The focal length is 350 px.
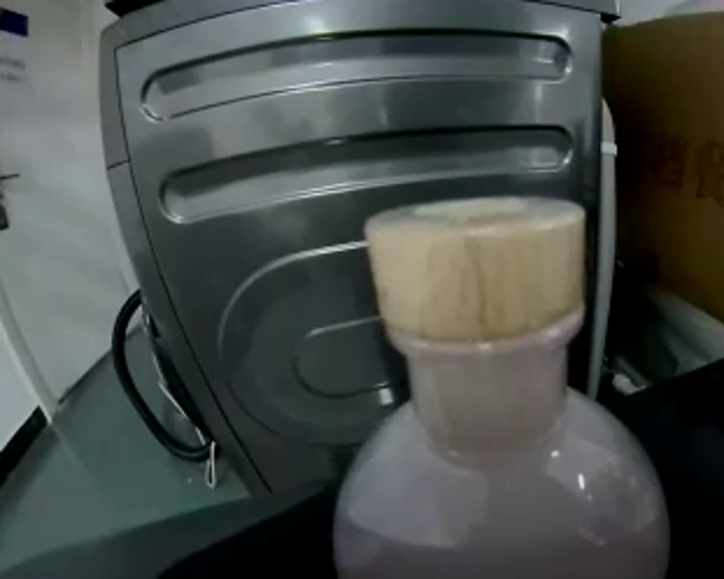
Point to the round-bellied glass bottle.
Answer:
[504,526]

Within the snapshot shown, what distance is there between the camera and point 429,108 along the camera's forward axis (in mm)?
310

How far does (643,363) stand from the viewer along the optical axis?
0.691 meters

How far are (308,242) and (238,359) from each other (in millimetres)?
150

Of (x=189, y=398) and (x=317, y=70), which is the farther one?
(x=189, y=398)

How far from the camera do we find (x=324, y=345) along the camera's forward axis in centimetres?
39.2

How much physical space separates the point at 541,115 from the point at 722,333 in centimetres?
47.4

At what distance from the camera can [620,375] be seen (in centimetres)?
81.9

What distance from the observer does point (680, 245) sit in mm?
392

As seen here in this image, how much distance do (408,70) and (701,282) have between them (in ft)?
1.655

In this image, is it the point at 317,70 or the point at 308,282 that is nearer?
the point at 317,70

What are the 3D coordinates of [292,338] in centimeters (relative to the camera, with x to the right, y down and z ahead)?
(-7.4, 5.0, 38.9)

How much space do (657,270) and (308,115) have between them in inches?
22.77

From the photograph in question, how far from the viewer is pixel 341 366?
401 millimetres

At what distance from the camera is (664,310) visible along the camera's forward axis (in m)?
0.549

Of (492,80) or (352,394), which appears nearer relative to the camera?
(492,80)

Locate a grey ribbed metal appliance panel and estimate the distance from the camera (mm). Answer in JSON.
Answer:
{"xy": [348, 61], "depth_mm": 299}

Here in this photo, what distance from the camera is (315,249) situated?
0.357m

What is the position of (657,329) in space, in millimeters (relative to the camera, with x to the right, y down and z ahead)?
(652, 87, 595)
